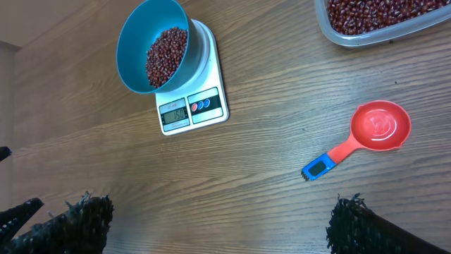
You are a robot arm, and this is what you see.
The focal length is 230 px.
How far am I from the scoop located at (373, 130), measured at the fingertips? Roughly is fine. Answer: Approx. 0.29 meters.
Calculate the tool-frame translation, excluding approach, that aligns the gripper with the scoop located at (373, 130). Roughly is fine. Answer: Right 0.20 meters / down 0.06 meters.
